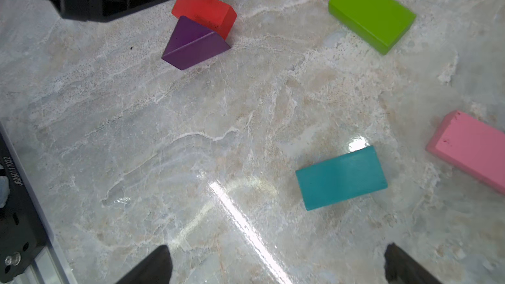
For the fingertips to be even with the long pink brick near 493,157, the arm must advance 2 in.
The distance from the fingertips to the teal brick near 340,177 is 3 in.
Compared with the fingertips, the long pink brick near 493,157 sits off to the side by 5 in right.
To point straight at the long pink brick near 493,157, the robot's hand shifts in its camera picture up.
